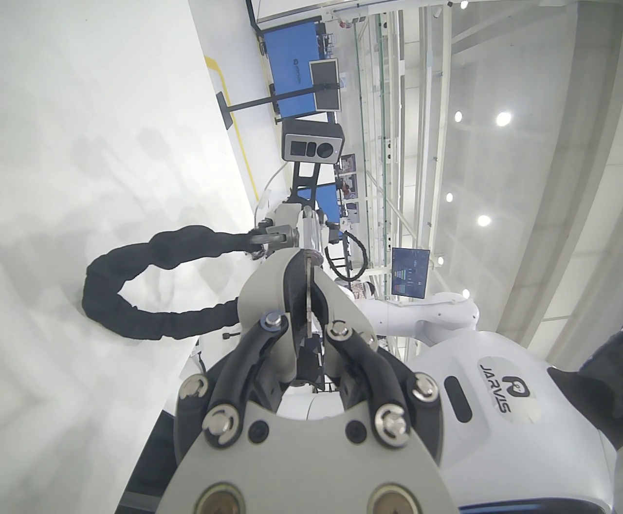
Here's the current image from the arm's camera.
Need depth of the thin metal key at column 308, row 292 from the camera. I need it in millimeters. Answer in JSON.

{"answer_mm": 123}

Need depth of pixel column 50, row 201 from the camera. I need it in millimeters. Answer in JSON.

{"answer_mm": 192}

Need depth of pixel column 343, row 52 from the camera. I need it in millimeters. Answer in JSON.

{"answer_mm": 3696}

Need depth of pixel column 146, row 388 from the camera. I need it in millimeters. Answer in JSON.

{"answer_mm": 269}

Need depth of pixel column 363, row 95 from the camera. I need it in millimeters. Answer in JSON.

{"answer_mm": 4153}

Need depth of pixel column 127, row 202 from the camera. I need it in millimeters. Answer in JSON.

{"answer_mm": 277}

